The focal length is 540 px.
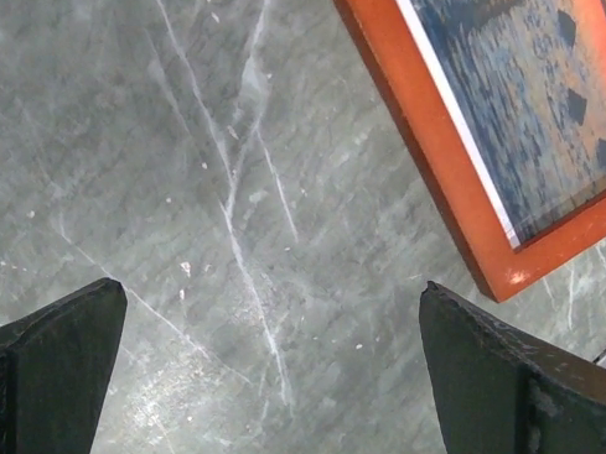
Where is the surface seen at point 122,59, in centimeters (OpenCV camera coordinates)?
(-7.9, -7.3, 23.2)

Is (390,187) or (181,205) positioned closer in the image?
(181,205)

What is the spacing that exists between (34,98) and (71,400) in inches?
6.23

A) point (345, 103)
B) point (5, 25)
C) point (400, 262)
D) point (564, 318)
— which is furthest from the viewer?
point (564, 318)

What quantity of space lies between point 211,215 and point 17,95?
0.10 m

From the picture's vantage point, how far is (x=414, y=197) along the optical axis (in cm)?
28.4

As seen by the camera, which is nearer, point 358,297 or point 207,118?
point 207,118

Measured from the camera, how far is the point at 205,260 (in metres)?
0.26

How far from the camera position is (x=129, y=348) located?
251 millimetres

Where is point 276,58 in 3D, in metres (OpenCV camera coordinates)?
(-0.012, -0.079, 0.252)

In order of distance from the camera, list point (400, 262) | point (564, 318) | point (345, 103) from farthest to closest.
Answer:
point (564, 318) > point (400, 262) > point (345, 103)

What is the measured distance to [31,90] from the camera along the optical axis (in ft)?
0.73

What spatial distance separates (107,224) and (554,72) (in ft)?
0.82

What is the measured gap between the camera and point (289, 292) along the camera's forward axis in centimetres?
27.1

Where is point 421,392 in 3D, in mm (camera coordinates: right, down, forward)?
(67, 94, 304)

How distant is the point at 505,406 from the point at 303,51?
0.668 feet

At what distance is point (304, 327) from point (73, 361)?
0.17 metres

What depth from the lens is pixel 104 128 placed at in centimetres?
23.4

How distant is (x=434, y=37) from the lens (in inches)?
10.75

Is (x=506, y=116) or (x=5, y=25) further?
(x=506, y=116)

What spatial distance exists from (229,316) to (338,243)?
6.6 cm

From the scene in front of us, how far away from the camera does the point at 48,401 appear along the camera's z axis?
0.334 feet

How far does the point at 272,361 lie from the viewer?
27.3 cm
